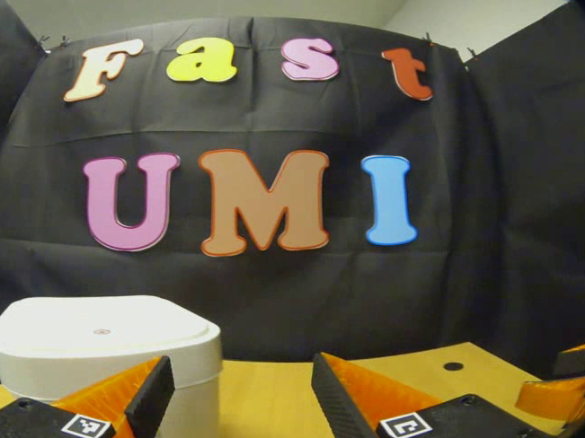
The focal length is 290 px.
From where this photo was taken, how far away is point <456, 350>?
0.621 m
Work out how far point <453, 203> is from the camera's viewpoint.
0.750 m
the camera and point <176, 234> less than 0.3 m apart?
no
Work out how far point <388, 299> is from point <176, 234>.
0.612 m
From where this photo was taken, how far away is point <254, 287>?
0.702 m
